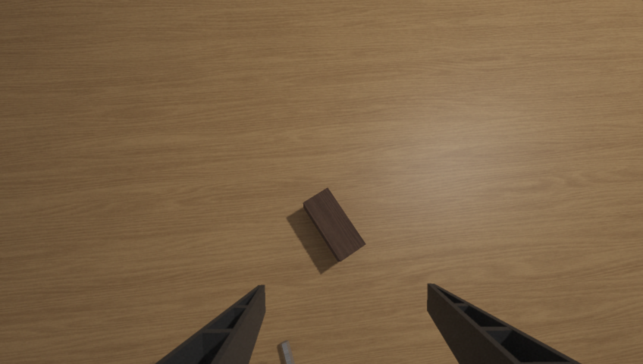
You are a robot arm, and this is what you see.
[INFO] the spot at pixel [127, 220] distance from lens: 24.9 centimeters
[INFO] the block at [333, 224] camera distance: 23.3 centimeters
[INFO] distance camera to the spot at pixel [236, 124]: 28.3 centimeters
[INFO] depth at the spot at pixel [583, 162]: 28.9 centimeters
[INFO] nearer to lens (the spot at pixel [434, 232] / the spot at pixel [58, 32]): the spot at pixel [434, 232]
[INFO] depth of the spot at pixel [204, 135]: 27.8 centimeters
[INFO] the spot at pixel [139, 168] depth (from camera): 26.4 centimeters
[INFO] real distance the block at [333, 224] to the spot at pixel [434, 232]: 10.4 centimeters
